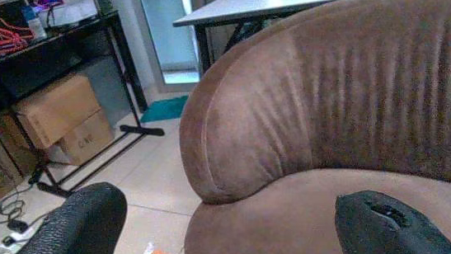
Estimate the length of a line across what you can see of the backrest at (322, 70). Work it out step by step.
True size ≈ 38.2 cm
Edge pixels: (317, 7), (330, 167)
Apparent size = √((330 − 317)² + (167 − 7)²) = 161 px
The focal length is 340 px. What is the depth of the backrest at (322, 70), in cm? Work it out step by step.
Depth = focal length × true size ÷ apparent size = 340 × 38.2 ÷ 161 = 80.7 cm
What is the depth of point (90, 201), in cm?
8.3
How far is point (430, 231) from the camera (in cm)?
7.3
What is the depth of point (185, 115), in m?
0.776
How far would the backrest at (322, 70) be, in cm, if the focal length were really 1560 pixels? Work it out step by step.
Depth = focal length × true size ÷ apparent size = 1560 × 38.2 ÷ 161 = 370.1 cm
